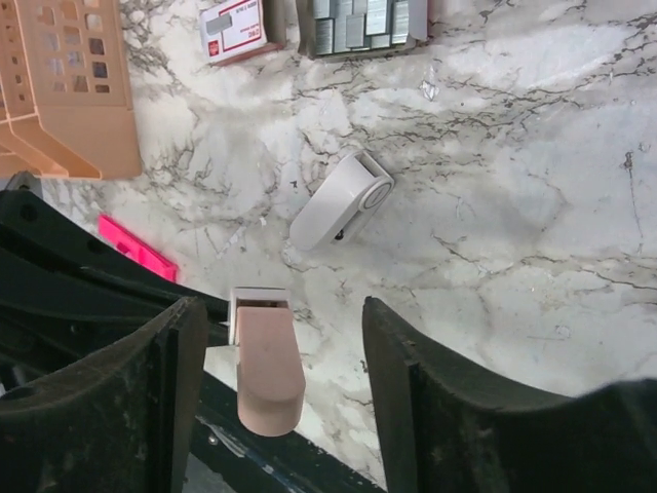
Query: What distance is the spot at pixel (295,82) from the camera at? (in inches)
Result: 11.7 in.
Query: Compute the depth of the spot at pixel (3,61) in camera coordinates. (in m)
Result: Looks like 0.461 m.
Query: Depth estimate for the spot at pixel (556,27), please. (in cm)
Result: That's 20.1 cm.
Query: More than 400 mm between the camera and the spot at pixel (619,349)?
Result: No.
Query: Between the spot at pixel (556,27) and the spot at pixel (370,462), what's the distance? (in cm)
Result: About 29.5 cm.
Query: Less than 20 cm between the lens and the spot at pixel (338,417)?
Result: No.
